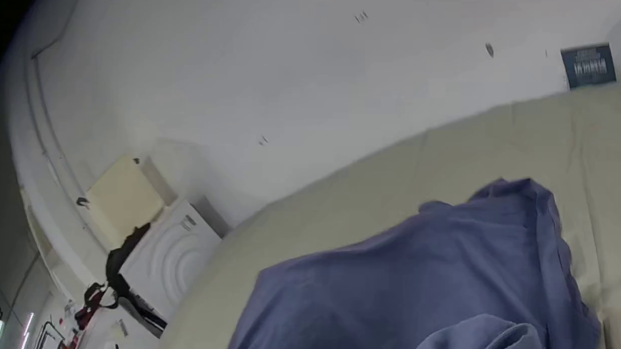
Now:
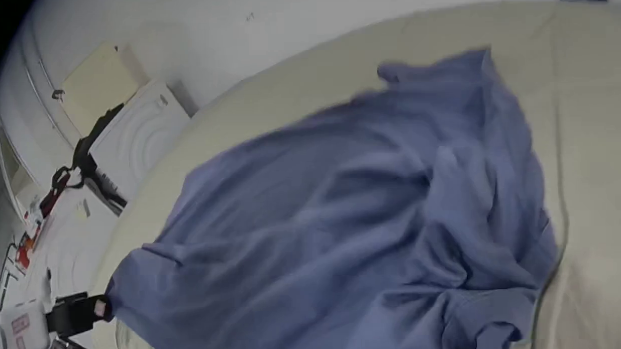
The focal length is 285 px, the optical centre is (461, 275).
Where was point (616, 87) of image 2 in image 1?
out of view
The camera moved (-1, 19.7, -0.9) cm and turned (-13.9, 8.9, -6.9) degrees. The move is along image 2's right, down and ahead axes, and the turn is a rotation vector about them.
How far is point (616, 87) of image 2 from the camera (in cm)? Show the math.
In image 1: out of view, so can't triangulate
Depth ≈ 25.4 cm
